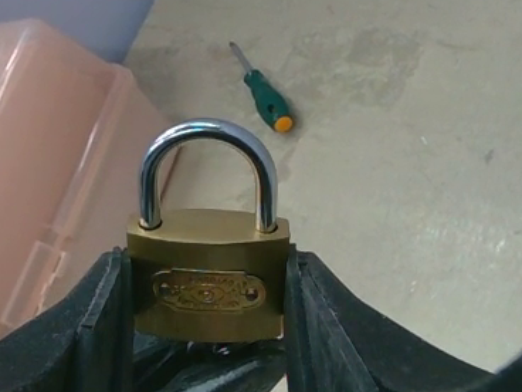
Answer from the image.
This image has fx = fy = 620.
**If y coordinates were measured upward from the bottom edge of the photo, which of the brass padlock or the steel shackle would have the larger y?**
the steel shackle

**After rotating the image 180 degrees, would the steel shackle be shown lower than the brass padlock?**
yes

